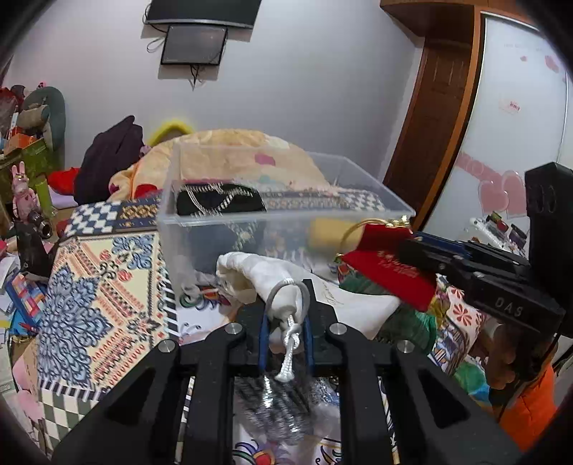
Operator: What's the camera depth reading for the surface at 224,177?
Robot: 279 millimeters
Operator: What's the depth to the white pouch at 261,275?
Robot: 110 millimeters
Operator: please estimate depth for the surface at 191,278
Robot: 162 millimeters
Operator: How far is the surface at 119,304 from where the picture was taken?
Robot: 138 millimeters
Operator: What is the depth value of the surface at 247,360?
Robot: 66 millimeters
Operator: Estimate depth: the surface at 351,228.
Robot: 193 millimeters
